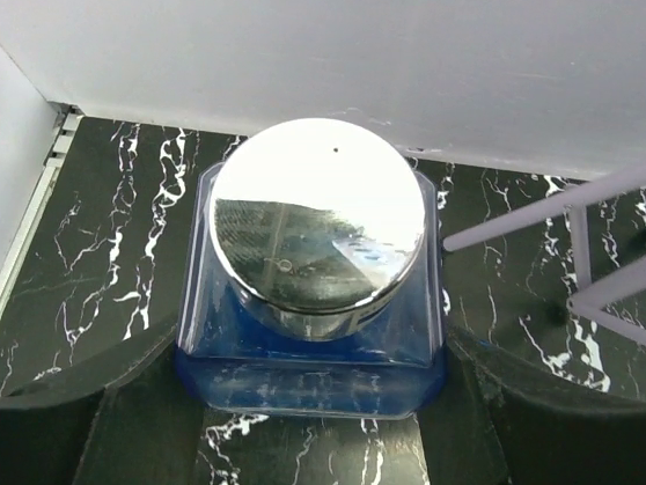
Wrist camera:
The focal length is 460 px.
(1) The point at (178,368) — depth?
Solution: approximately 98 millimetres
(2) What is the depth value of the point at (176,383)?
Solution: approximately 98 millimetres
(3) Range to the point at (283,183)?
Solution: approximately 91 millimetres
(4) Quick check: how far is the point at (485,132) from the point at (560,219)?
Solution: approximately 115 millimetres
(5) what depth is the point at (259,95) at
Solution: approximately 439 millimetres
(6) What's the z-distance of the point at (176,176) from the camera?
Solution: approximately 457 millimetres
